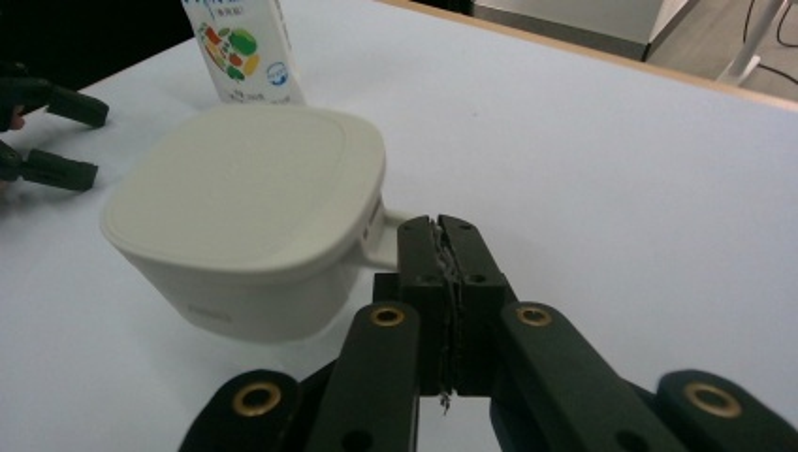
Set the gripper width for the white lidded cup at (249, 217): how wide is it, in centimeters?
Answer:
Approximately 9.2 centimeters.
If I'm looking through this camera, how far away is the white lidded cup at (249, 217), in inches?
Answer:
Approximately 4.9 inches.
